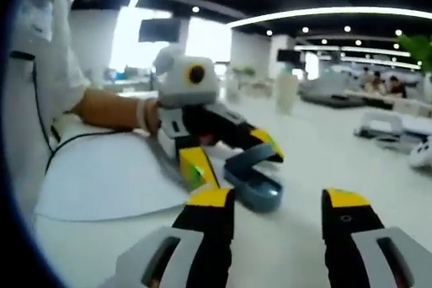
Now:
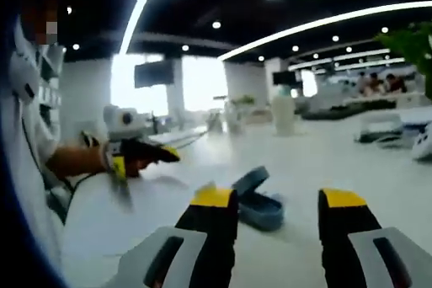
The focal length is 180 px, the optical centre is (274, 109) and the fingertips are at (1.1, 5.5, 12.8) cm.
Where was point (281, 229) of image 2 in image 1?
[278, 212]
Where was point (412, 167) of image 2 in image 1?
[407, 173]
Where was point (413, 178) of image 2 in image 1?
[407, 185]
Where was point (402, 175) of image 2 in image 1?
[398, 179]
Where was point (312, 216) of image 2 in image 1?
[308, 200]
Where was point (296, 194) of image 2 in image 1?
[295, 178]
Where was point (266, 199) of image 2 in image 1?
[264, 177]
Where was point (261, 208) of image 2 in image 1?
[257, 186]
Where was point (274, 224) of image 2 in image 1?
[271, 206]
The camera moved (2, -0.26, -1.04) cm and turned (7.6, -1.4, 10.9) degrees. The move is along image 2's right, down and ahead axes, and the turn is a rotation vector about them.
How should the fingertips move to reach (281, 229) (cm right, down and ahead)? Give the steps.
Match in image 1: (278, 212)
Lens distortion: too large to triangulate
Depth by eye ≈ 13.9 cm
Right of the camera ≈ 0.7 cm
Down from the camera ≈ 11.1 cm
Offset = (right, down, depth) - fingertips = (0.7, 11.1, 13.9) - (1.1, 5.5, 12.8) = (-0.4, 5.6, 1.1) cm
Between the fingers? no
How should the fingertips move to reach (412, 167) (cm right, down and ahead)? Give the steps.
Match in image 1: (407, 173)
Lens distortion: too large to triangulate
Depth by eye ≈ 19.5 cm
Right of the camera ≈ 20.1 cm
Down from the camera ≈ 8.4 cm
Offset = (right, down, depth) - fingertips = (20.1, 8.4, 19.5) - (1.1, 5.5, 12.8) = (19.0, 2.9, 6.7) cm
Between the fingers? no
